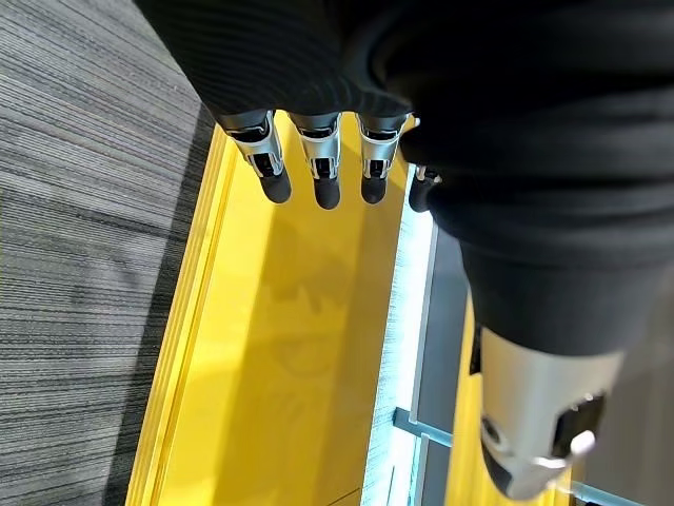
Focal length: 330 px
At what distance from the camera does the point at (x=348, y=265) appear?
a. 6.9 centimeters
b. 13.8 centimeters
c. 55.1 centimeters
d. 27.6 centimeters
c
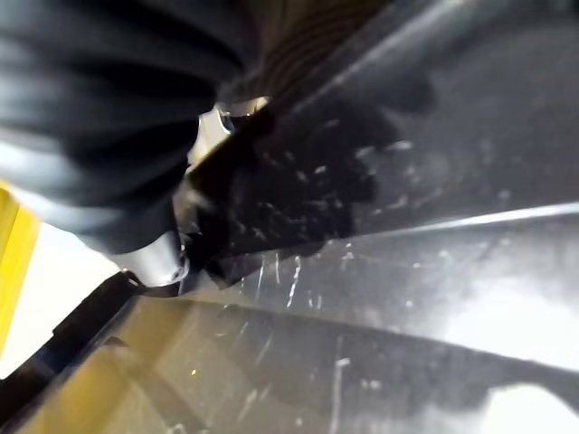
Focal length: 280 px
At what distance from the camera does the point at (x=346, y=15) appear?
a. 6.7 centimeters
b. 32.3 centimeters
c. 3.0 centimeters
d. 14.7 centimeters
a
